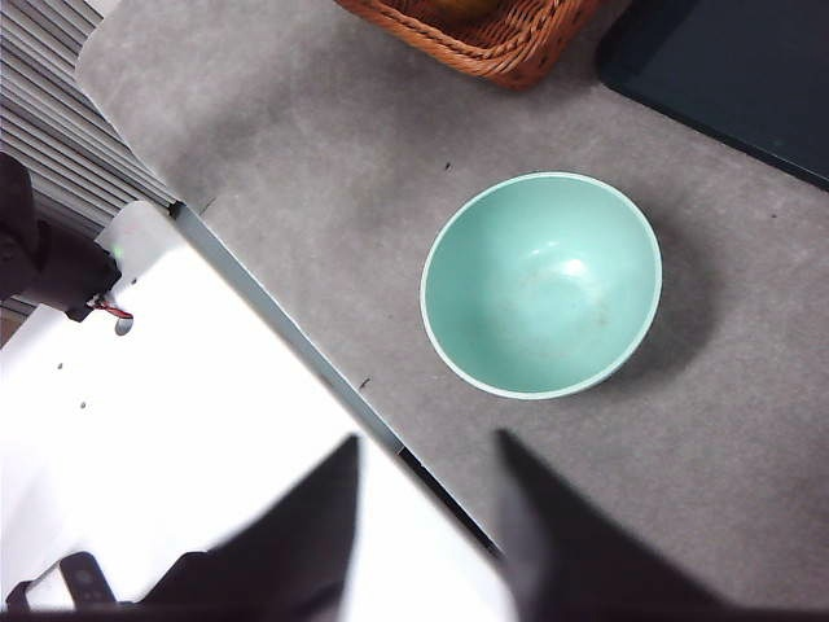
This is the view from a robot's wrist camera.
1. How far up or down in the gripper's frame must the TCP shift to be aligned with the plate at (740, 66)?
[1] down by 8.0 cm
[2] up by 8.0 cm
[2]
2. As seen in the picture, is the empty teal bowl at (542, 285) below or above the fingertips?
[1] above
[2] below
[1]
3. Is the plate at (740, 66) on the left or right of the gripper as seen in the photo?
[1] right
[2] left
[1]
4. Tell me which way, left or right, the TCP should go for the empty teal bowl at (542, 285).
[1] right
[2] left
[1]
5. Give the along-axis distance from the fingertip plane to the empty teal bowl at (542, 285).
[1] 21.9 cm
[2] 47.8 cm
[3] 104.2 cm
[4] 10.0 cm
[1]
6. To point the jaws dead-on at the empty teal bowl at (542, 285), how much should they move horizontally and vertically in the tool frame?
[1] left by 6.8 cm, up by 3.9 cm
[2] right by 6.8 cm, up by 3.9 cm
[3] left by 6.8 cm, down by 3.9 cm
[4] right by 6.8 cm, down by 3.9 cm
[4]
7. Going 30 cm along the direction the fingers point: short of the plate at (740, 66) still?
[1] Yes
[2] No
[2]
